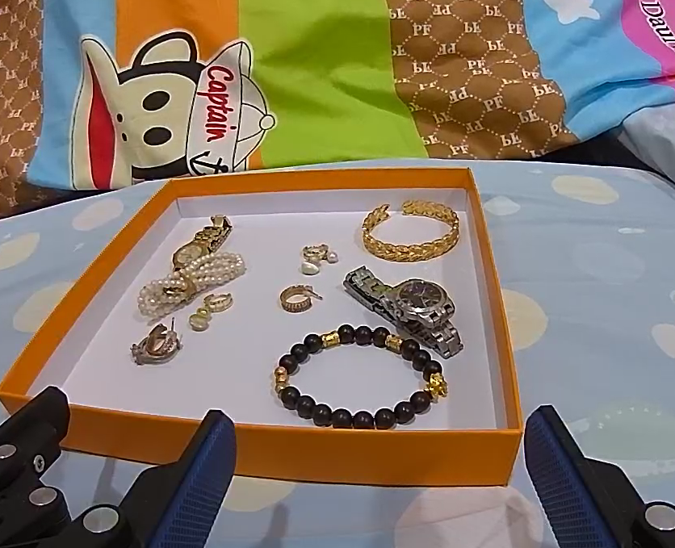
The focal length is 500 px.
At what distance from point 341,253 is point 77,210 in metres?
0.254

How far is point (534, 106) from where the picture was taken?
397mm

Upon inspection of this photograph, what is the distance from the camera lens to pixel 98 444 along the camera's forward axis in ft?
0.577

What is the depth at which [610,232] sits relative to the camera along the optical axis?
0.284 metres

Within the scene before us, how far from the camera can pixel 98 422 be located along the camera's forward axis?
166 millimetres

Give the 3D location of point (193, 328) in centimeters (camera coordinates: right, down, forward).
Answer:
(-7.3, 2.7, 24.5)

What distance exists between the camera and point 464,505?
0.496 feet

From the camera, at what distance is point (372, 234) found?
11.95 inches

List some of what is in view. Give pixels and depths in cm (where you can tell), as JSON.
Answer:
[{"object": "gold watch", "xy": [200, 244], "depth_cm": 29.7}, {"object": "dark bead bracelet", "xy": [358, 376]}, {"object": "silver watch", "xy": [410, 307], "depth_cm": 21.3}, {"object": "gold bangle", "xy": [414, 228]}, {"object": "pearl bracelet", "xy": [188, 283]}, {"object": "orange tray", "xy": [297, 457], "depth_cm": 15.7}]

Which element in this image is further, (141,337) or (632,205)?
(632,205)

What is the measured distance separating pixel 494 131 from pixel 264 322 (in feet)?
0.988

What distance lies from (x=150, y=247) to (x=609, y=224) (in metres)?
0.299

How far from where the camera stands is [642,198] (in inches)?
12.63

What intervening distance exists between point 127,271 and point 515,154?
13.41 inches

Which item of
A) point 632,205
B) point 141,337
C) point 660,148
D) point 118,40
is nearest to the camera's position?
point 141,337

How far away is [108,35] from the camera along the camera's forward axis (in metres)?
0.426

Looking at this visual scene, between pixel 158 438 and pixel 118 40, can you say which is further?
pixel 118 40

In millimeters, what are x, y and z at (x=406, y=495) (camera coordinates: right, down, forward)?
(23, 75, 158)
